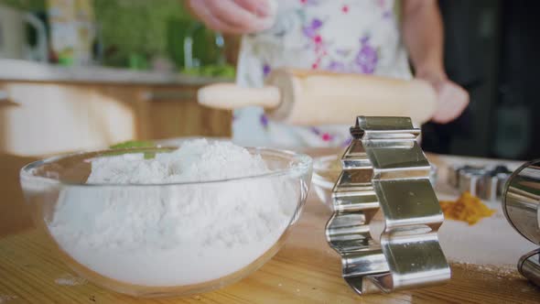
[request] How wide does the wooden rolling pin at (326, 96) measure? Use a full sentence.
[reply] Side to side, the width of the wooden rolling pin at (326, 96) is about 58 mm.
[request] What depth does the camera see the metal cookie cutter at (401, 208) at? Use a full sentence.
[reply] Along the camera's viewing axis, the metal cookie cutter at (401, 208) is 318 mm out.
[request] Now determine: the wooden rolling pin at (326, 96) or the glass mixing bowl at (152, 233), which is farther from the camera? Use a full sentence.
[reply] Between the wooden rolling pin at (326, 96) and the glass mixing bowl at (152, 233), the one lying at greater depth is the wooden rolling pin.
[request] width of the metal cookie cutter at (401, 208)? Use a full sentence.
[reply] The breadth of the metal cookie cutter at (401, 208) is about 67 mm.
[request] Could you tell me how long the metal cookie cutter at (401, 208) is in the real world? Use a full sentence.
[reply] Along its longest axis, the metal cookie cutter at (401, 208) measures 106 mm.
